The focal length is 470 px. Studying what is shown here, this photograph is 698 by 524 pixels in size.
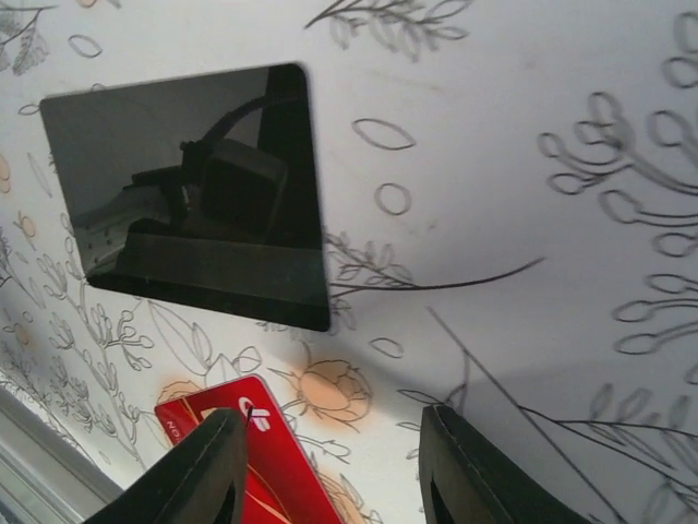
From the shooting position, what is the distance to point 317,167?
0.089m

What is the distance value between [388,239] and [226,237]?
1.58 inches

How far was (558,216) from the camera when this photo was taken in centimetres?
7.2

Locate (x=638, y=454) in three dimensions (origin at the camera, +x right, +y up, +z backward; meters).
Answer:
(0.047, -0.032, -0.078)

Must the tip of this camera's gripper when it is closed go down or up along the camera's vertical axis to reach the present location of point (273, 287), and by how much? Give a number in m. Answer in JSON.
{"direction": "up", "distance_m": 0.029}

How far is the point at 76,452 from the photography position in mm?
205

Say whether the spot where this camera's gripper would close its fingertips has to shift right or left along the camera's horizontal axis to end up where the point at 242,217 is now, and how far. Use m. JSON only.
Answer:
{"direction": "left", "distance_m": 0.021}

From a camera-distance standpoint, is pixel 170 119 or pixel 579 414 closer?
pixel 579 414

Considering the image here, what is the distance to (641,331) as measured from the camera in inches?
2.82

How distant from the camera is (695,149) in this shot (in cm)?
6.2

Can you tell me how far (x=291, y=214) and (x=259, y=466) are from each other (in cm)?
7.6

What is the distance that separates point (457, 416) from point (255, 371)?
53mm

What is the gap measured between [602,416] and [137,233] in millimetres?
111

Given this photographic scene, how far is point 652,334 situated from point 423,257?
37 mm

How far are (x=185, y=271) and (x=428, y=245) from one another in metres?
0.064

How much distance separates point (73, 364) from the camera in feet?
0.534

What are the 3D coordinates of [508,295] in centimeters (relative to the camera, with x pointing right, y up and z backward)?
(2.7, -0.6, -7.9)

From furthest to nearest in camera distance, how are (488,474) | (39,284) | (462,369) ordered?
(39,284) > (462,369) > (488,474)

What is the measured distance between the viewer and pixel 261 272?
0.341 feet

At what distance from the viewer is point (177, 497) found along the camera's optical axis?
0.060m

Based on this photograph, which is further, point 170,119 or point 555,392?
point 170,119

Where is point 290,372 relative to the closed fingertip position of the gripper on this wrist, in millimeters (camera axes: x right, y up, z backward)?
(-12, 8, -16)

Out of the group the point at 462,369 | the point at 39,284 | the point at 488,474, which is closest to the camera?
the point at 488,474

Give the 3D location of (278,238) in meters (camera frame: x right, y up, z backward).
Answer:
(-0.015, 0.005, -0.099)

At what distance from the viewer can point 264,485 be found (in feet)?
0.429

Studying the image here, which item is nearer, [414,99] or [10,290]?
[414,99]

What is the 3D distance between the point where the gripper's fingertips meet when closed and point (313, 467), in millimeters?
30
